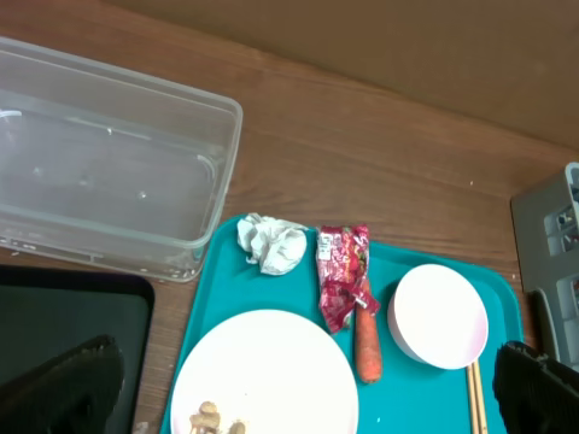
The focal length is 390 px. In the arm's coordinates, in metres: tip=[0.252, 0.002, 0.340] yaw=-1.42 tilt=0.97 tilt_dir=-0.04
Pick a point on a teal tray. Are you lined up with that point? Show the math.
Teal tray: at (417, 398)
Where the gripper would land if lowered vertically: (214, 406)
Error right in the image ≈ 0.227 m
Error up in the image ≈ 0.014 m
Image right, in the arm's axes = (cos(yaw), sin(yaw)) = (cos(-1.42), sin(-1.42)) = (0.150, -0.989)
Image up, in the arm's axes = (-sin(yaw), cos(yaw)) = (0.989, 0.150)
Move = error right × image right + error up × image up = 0.227 × (0.150, -0.989) + 0.014 × (0.989, 0.150) = (0.048, -0.222) m
New position = tip + move = (0.252, 0.002) + (0.048, -0.222) = (0.300, -0.220) m
Length of the move = √(0.048² + (-0.222)²) = 0.227 m
Lined up (within 0.02 m)? 0.227 ≥ 0.02, so no
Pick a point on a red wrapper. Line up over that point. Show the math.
Red wrapper: at (341, 241)
Where the gripper would land if lowered vertically: (214, 406)
Error right in the image ≈ 0.127 m
Error up in the image ≈ 0.184 m
Image right, in the arm's axes = (cos(yaw), sin(yaw)) = (cos(-1.42), sin(-1.42)) = (0.150, -0.989)
Image up, in the arm's axes = (-sin(yaw), cos(yaw)) = (0.989, 0.150)
Move = error right × image right + error up × image up = 0.127 × (0.150, -0.989) + 0.184 × (0.989, 0.150) = (0.201, -0.098) m
New position = tip + move = (0.252, 0.002) + (0.201, -0.098) = (0.453, -0.096) m
Length of the move = √(0.201² + (-0.098)²) = 0.224 m
Lined up before the move (within 0.02 m)? 0.224 ≥ 0.02, so no
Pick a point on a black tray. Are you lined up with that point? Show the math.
Black tray: at (10, 315)
Where the gripper would land if lowered vertically: (214, 406)
Error right in the image ≈ -0.208 m
Error up in the image ≈ 0.076 m
Image right, in the arm's axes = (cos(yaw), sin(yaw)) = (cos(-1.42), sin(-1.42)) = (0.150, -0.989)
Image up, in the arm's axes = (-sin(yaw), cos(yaw)) = (0.989, 0.150)
Move = error right × image right + error up × image up = -0.208 × (0.150, -0.989) + 0.076 × (0.989, 0.150) = (0.044, 0.217) m
New position = tip + move = (0.252, 0.002) + (0.044, 0.217) = (0.296, 0.219) m
Length of the move = √(0.044² + 0.217²) = 0.221 m
Lined up (within 0.02 m)? 0.221 ≥ 0.02, so no
